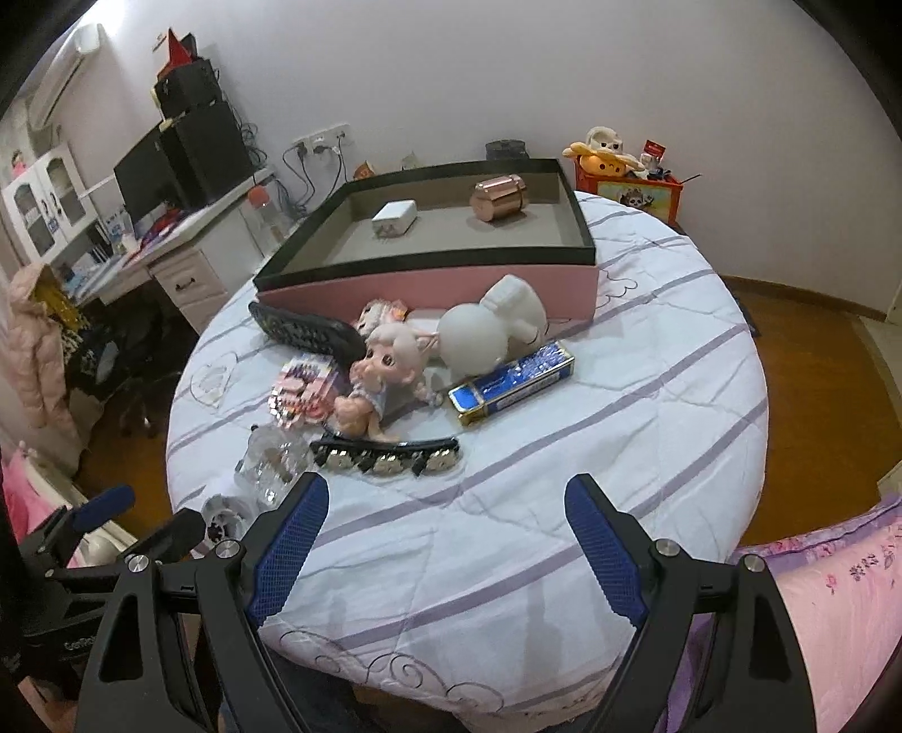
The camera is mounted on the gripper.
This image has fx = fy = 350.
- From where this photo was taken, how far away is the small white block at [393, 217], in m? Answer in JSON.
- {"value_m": 0.353}
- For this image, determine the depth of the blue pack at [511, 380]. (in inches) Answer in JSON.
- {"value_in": 8.0}
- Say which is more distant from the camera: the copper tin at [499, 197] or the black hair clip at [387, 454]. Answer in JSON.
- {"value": "copper tin"}
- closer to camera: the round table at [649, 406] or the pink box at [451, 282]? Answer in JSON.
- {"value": "round table"}
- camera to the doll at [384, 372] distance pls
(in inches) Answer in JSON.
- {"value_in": 7.9}
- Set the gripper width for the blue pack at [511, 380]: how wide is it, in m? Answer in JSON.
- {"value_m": 0.023}
